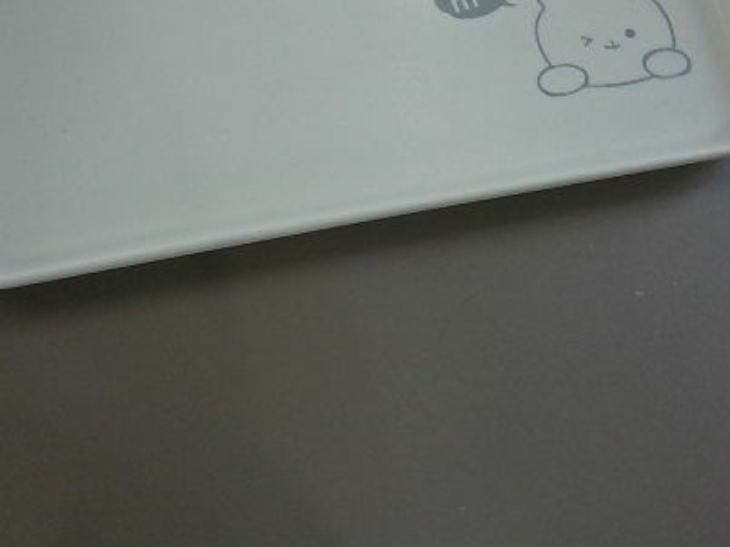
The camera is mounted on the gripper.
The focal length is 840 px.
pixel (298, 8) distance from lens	29.4 centimetres
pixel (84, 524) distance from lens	24.3 centimetres
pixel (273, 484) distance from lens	25.3 centimetres
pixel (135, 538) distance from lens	24.4 centimetres
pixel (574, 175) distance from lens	28.4 centimetres
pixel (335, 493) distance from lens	25.5 centimetres
